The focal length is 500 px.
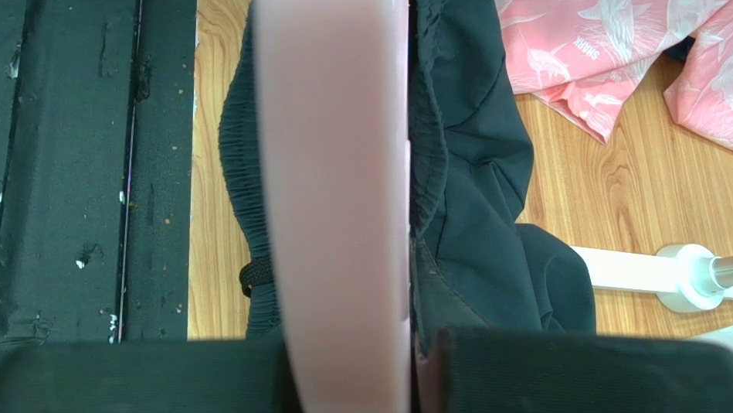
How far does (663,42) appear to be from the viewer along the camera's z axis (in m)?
0.417

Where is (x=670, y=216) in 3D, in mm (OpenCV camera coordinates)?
(285, 9, 453)

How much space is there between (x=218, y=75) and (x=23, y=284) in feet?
0.565

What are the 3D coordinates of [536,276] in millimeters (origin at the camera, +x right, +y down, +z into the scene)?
(111, 45, 322)

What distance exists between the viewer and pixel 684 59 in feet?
1.605

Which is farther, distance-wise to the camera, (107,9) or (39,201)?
(107,9)

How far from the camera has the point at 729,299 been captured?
17.33 inches

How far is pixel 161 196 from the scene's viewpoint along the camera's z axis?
0.321 m

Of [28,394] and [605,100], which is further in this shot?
[605,100]

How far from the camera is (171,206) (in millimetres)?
321

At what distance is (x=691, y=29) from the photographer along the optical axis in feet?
1.336

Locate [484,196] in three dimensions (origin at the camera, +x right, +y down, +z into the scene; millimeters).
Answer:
(79, -7, 329)

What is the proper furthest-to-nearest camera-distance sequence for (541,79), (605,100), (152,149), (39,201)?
(605,100) → (541,79) → (152,149) → (39,201)

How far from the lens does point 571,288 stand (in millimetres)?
348

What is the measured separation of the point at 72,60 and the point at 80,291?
143 mm

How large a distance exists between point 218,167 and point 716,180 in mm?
476

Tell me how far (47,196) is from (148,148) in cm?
6.3

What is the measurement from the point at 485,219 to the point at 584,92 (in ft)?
0.659

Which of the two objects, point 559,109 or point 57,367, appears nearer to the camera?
point 57,367

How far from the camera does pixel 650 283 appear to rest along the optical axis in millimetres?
401

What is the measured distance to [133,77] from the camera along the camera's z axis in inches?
12.96

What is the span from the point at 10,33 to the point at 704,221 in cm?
57.8

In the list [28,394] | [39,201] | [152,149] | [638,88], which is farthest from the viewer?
[638,88]
